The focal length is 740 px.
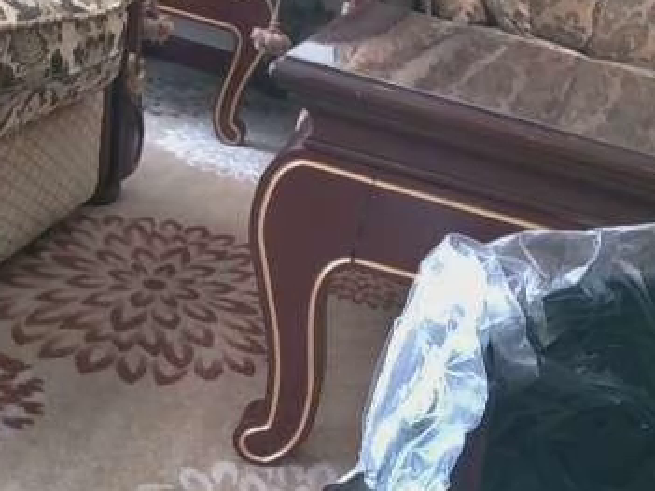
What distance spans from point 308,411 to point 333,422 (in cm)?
15.9

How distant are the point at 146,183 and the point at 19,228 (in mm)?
532

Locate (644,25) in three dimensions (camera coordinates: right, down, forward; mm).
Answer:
(940, -648, 2233)

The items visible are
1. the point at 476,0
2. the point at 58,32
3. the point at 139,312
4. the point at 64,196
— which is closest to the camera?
the point at 58,32

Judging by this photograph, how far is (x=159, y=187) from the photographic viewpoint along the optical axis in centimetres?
167.5

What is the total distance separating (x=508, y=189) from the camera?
743 mm

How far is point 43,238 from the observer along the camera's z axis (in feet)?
4.389

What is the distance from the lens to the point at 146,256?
4.477ft

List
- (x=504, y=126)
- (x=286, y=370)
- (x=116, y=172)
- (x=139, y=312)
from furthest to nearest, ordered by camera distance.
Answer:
(x=116, y=172) > (x=139, y=312) > (x=286, y=370) > (x=504, y=126)

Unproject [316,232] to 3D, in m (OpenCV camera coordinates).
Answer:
(-0.012, -0.012, 0.795)

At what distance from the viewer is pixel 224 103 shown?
204.5 centimetres

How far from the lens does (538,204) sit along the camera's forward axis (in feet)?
2.442

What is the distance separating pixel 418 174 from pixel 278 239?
0.549ft

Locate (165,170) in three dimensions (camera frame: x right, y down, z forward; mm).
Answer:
(-384, -173, 1783)

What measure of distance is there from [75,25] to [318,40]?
1.305ft

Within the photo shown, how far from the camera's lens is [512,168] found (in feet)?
2.396

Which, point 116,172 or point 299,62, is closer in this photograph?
point 299,62

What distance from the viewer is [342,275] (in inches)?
57.74

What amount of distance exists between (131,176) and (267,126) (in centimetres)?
69.0

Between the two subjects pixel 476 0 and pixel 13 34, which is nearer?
pixel 13 34

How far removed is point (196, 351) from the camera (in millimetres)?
1122

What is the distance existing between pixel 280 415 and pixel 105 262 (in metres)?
0.563

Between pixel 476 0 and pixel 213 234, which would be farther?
pixel 476 0
